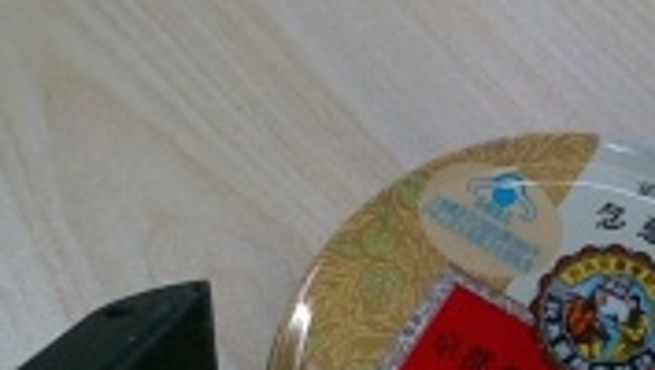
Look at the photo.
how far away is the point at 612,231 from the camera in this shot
9.5 cm.
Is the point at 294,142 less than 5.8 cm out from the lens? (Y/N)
N.
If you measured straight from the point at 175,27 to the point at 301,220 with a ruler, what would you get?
4.7 cm.
